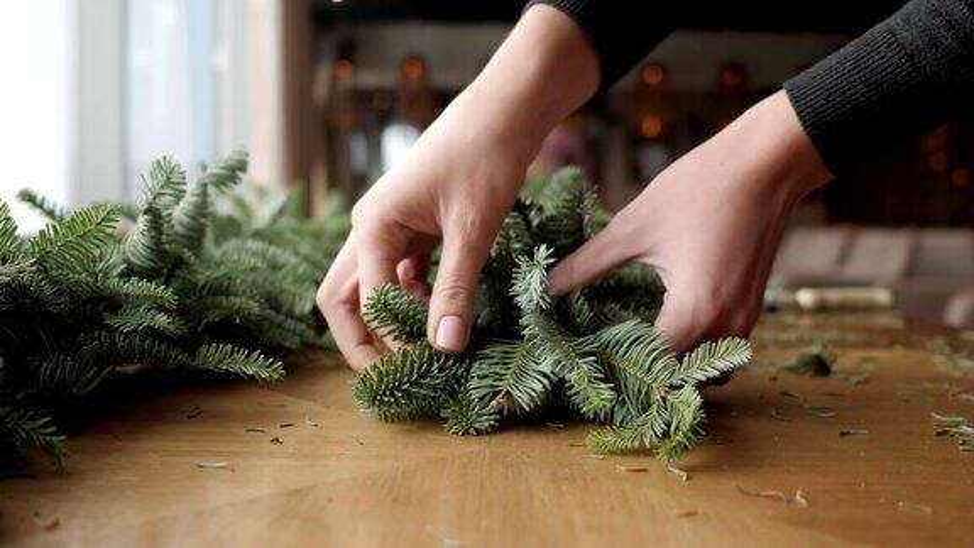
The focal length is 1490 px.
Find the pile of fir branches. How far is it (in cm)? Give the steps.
Pixel: (548, 342)
Edge pixels: (372, 328), (748, 359)
Span in the image = √((748 − 372)² + (359 − 328)²) = 377 px
Physical span ≈ 26.0 cm
Depth = focal length × physical span ÷ span in the image = 1490 × 26.0 ÷ 377 = 102.8 cm
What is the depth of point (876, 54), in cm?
108.4
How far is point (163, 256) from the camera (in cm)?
116.8
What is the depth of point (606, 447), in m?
0.922
